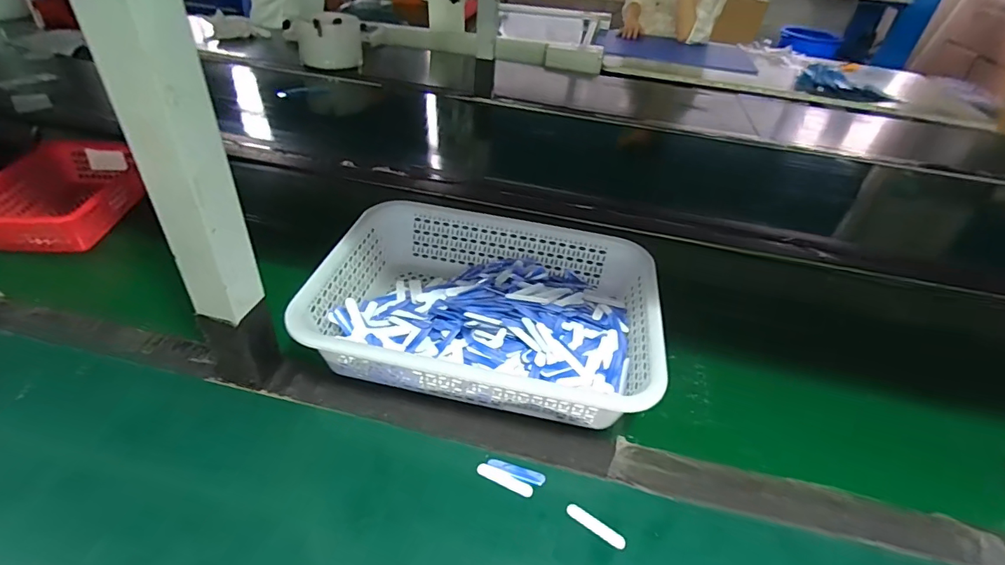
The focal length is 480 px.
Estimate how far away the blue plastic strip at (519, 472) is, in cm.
43.5
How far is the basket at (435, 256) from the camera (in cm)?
55.2
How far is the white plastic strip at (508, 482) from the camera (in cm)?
42.7
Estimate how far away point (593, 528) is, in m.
0.400
